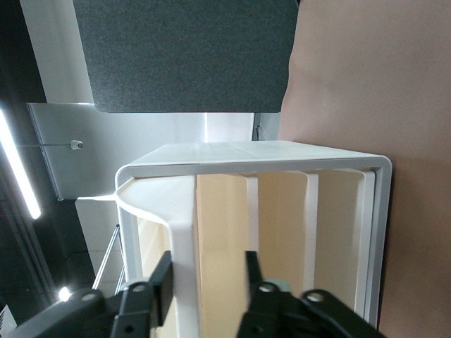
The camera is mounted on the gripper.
The white divider at (x=347, y=189) — how much sideways and how much up or down to line up, in metres? Format: JSON Positive means right and down.
Answer: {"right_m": 0.151, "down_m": -0.027}
What's the distance to the white divider at (x=347, y=189) from the camera position, in metres? Format: JSON
Answer: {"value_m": 0.322}
